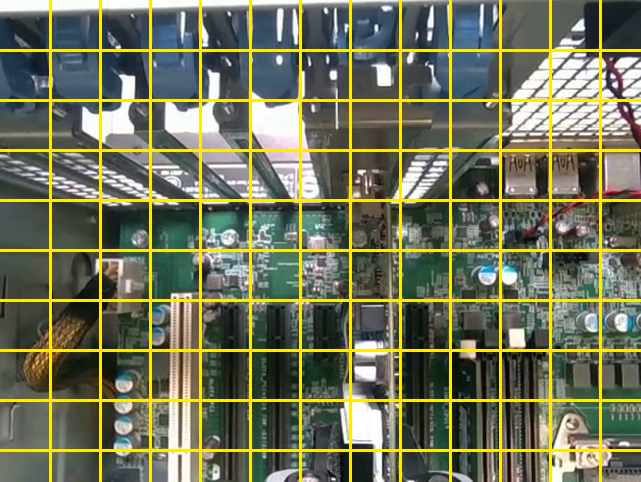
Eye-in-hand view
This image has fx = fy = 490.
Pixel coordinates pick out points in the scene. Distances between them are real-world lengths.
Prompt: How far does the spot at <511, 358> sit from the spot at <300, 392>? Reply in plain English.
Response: Just about 0.093 metres.

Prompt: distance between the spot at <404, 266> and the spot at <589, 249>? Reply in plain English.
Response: Straight line: 0.083 metres.

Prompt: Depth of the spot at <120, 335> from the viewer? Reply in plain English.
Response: 0.219 metres.

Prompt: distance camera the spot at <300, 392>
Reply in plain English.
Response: I'd say 0.214 metres.

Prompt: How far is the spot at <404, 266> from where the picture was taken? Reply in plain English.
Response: I'd estimate 0.218 metres.

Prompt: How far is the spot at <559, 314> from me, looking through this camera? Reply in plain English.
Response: Roughly 0.212 metres.

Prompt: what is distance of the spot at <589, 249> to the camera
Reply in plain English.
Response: Its depth is about 0.214 metres.

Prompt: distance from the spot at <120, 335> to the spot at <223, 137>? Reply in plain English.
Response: 0.137 metres

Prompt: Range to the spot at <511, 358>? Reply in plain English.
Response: Estimated at 0.204 metres.

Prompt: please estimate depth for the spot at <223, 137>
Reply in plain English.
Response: Maybe 0.122 metres.

